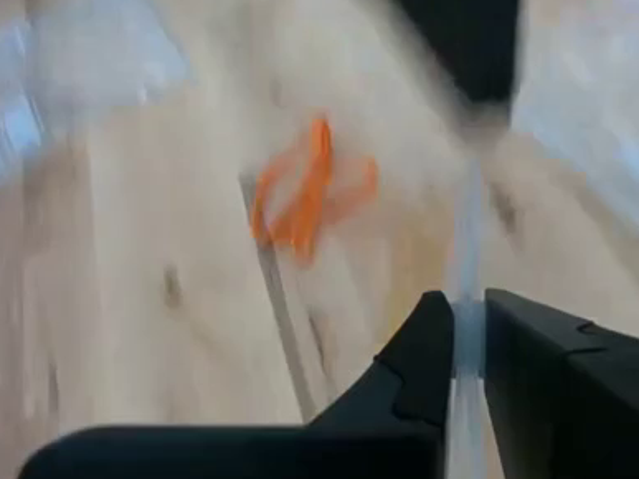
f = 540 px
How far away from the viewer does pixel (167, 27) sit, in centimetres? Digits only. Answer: 42.4
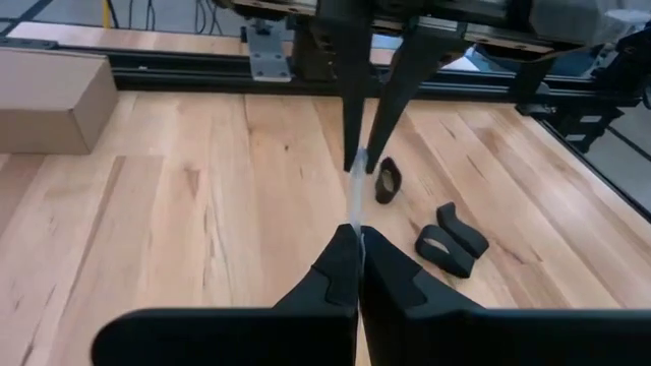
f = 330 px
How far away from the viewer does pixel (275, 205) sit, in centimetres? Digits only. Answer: 31.1
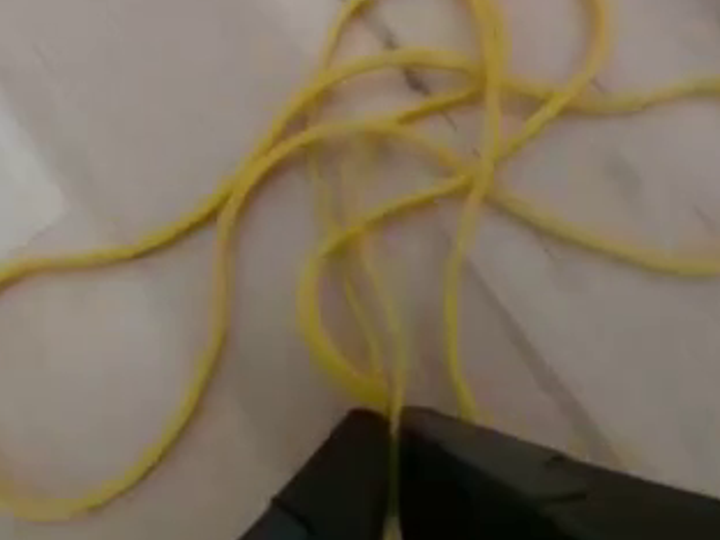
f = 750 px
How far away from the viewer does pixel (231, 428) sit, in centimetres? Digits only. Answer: 10.7
